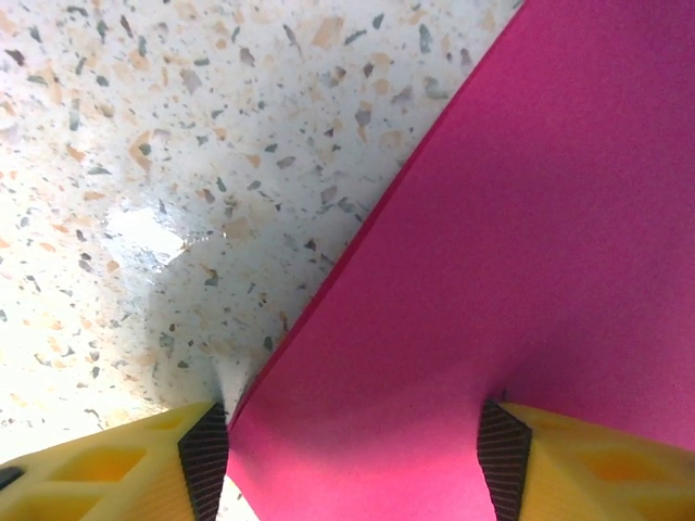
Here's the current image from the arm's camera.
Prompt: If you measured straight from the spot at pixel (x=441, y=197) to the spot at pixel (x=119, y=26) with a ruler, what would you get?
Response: Best guess: 2.3 inches.

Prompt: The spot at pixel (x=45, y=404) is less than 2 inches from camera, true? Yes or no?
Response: No.

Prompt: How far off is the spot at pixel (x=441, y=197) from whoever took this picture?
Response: Roughly 2.9 inches from the viewpoint.

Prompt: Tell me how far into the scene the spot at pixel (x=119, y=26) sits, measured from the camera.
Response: 2.6 inches from the camera.

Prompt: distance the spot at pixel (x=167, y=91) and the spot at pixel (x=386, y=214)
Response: Best guess: 1.6 inches.

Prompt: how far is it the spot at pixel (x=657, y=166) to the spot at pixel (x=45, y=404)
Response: Best guess: 5.1 inches.

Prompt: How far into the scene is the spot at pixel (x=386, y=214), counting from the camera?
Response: Estimated at 3.0 inches.

